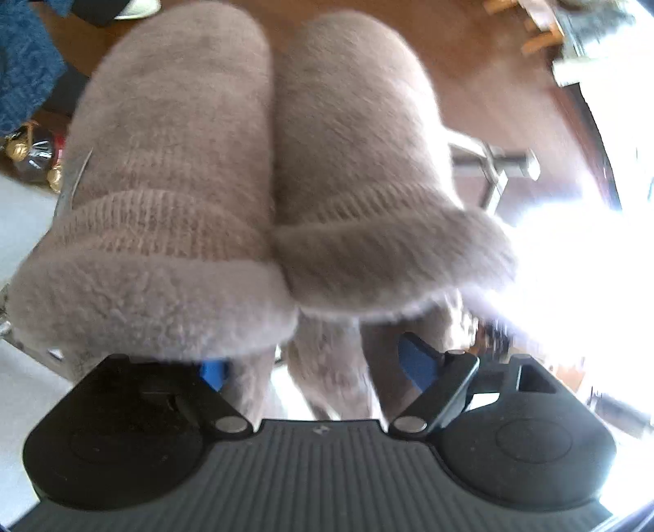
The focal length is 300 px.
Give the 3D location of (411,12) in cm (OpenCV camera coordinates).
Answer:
(47.3, -125.3, 109.1)

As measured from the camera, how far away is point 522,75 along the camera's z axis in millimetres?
1404

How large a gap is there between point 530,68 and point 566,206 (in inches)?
42.78

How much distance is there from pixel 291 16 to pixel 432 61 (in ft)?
2.326

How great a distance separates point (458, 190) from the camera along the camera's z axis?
1.358 metres

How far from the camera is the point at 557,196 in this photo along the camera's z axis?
1.701 meters

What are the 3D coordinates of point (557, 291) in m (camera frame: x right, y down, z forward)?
(1.968, 0.233, 1.918)

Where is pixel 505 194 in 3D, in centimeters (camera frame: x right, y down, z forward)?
(108.1, -39.2, 148.3)

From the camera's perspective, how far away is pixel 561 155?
1657mm

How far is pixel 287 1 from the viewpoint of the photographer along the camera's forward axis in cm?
92.1

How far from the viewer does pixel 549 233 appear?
1.721m

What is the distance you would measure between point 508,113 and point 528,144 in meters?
0.269

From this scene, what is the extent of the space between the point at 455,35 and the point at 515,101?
57.8cm

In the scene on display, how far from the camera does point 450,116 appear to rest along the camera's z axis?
1.267 meters

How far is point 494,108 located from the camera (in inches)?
53.41

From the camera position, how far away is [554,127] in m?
1.588
